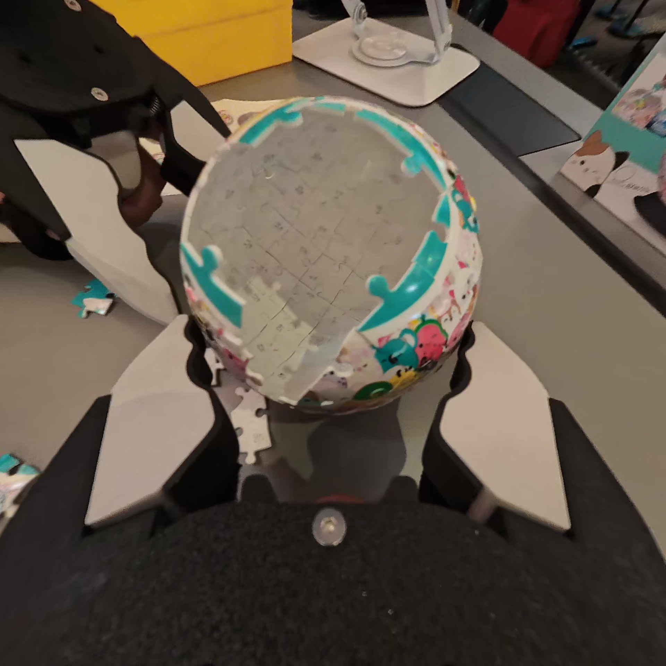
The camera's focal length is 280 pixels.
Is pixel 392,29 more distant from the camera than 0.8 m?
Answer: No.
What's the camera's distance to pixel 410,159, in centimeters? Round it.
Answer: 8 cm.
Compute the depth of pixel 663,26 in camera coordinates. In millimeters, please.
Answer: 2142 mm.
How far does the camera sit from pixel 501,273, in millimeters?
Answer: 226 mm.
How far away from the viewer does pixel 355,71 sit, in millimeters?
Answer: 360 mm.
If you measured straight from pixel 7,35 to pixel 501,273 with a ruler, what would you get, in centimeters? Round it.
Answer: 30 cm.
